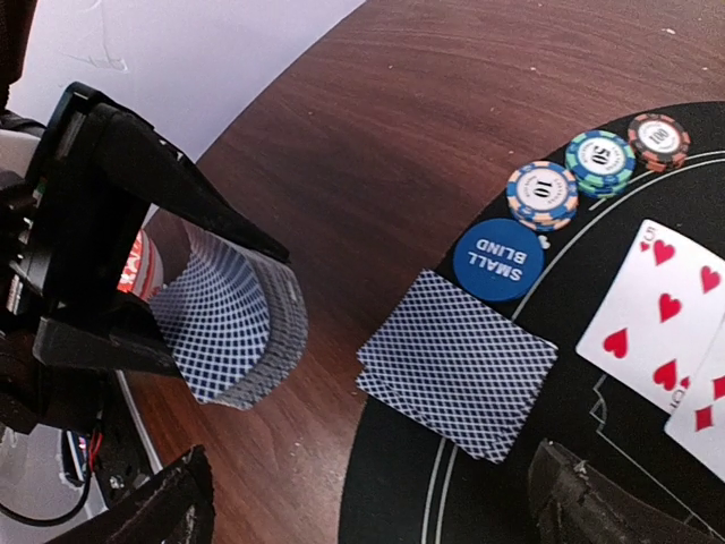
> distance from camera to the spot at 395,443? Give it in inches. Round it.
7 inches
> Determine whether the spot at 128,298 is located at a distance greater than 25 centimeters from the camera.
no
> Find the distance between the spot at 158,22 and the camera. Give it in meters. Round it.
0.33 meters
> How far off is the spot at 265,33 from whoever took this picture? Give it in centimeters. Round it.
42 centimeters
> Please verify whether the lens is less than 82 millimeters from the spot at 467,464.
no
